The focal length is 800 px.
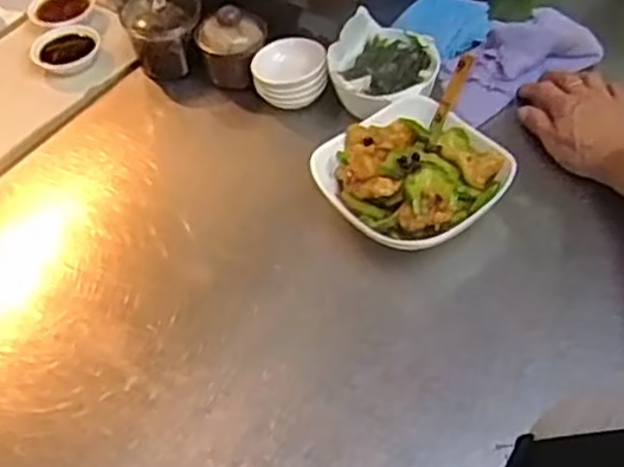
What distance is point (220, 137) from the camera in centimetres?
80.6

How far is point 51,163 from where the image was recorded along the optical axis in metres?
0.79

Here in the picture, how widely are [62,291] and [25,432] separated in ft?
0.43

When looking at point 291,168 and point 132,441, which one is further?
point 291,168

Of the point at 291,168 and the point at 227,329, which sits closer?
the point at 227,329

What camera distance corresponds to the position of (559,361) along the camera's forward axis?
0.62 meters

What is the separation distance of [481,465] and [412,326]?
0.13 metres

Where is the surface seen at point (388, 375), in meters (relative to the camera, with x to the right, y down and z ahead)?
(0.060, 0.112, 0.625)

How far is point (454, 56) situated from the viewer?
0.85 metres

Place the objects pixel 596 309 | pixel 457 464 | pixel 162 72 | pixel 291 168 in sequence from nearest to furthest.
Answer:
pixel 457 464, pixel 596 309, pixel 291 168, pixel 162 72

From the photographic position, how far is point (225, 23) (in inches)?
31.95

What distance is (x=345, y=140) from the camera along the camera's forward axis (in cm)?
73.2

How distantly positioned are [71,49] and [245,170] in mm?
264

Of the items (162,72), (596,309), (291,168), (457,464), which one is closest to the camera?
(457,464)

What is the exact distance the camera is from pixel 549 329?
0.64 m

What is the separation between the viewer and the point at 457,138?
731 millimetres

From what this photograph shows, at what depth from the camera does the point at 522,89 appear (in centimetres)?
79.5

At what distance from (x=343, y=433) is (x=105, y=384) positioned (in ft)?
0.63

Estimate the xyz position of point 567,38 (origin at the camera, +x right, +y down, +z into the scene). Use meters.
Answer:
(0.261, -0.200, 0.810)

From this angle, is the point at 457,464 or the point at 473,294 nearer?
the point at 457,464

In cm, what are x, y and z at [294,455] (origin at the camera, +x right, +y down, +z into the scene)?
(-1.3, 16.2, 58.2)

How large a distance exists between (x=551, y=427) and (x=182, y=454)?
12.91 inches

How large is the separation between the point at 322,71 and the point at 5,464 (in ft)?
1.46
